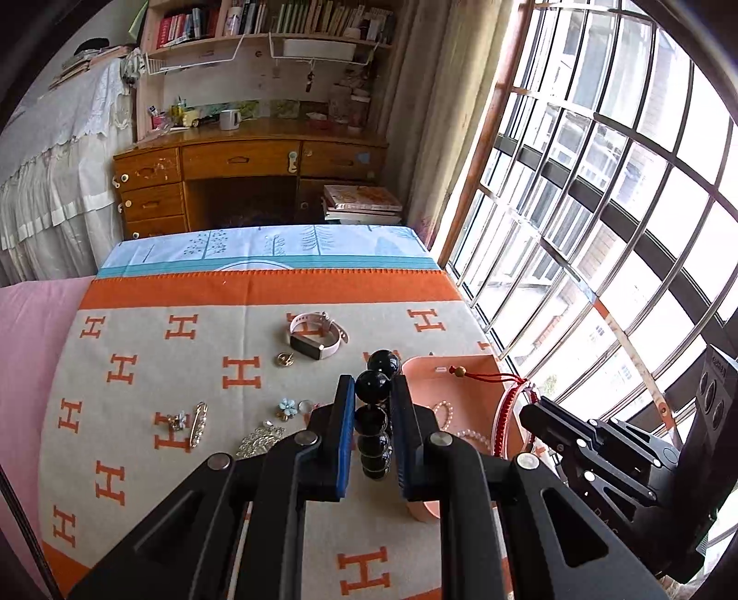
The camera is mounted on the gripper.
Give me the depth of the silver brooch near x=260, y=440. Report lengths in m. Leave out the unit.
0.251
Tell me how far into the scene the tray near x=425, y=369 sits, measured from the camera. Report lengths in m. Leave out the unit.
0.316
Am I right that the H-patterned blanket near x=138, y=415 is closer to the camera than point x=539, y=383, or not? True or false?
True
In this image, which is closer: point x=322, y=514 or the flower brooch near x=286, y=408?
point x=322, y=514
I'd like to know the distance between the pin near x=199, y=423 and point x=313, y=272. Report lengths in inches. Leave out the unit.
11.1
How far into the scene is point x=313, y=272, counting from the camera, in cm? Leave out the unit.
44.3
